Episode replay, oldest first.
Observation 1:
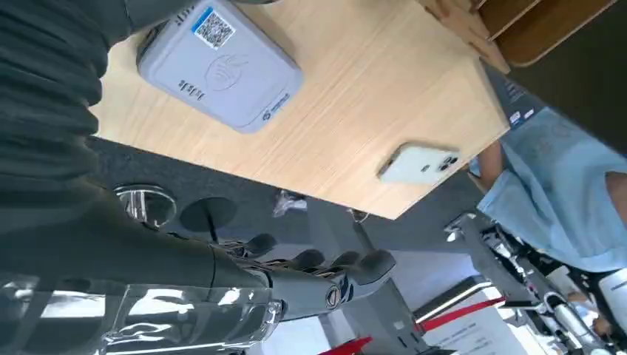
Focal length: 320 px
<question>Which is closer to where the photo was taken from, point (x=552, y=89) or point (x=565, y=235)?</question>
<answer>Point (x=552, y=89).</answer>
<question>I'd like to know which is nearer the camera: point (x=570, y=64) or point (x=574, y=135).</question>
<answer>Point (x=570, y=64).</answer>
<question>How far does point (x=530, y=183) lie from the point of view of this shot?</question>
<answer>About 840 millimeters.</answer>
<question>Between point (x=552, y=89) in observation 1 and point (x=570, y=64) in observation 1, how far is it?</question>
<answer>About 27 millimeters.</answer>
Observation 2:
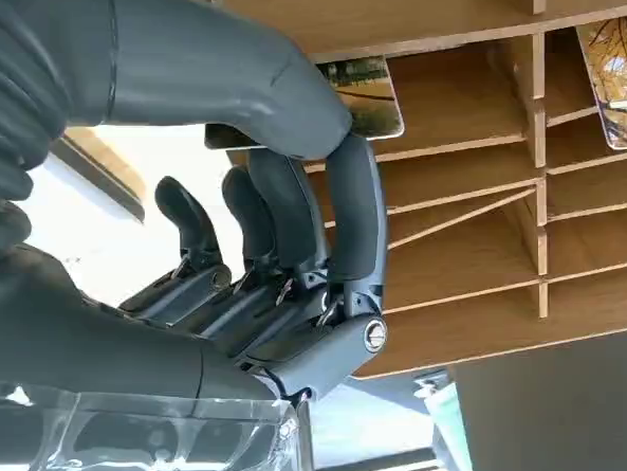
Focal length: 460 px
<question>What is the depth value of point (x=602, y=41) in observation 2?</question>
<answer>About 148 millimeters.</answer>
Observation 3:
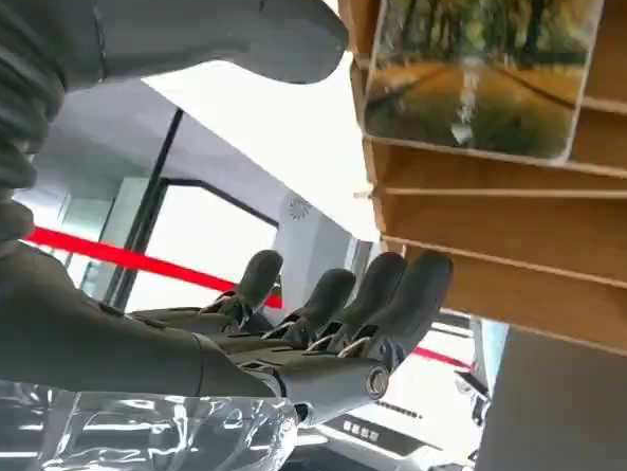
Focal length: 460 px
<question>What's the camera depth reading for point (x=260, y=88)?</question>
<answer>About 343 millimeters.</answer>
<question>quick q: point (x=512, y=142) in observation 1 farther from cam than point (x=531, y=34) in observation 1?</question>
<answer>Yes.</answer>
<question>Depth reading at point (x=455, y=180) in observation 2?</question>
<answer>About 155 millimeters.</answer>
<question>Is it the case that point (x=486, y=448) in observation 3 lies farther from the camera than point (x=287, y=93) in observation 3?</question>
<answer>No.</answer>
